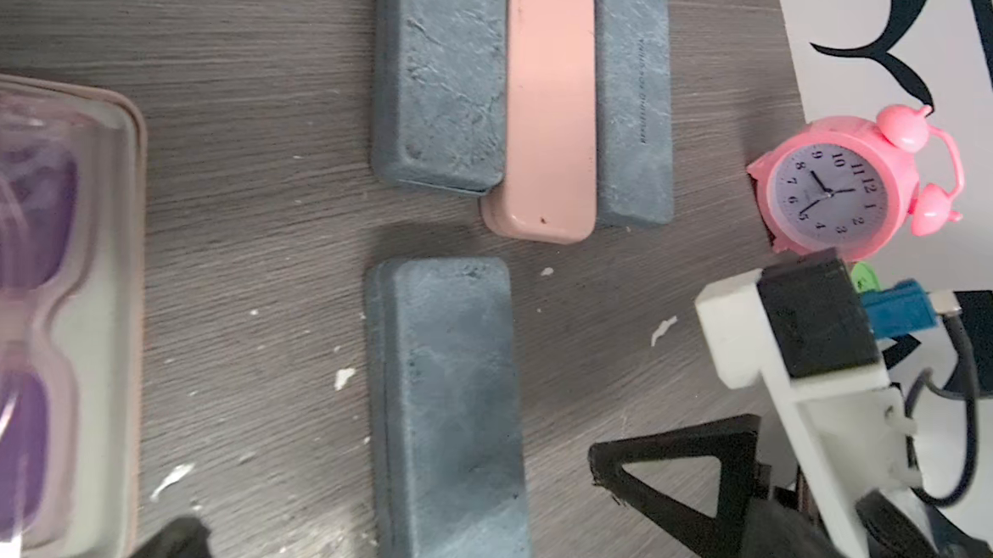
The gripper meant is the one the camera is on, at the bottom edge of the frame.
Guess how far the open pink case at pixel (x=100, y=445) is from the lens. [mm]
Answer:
207
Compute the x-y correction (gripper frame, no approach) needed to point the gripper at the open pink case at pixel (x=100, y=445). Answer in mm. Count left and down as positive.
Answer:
(+135, +71)
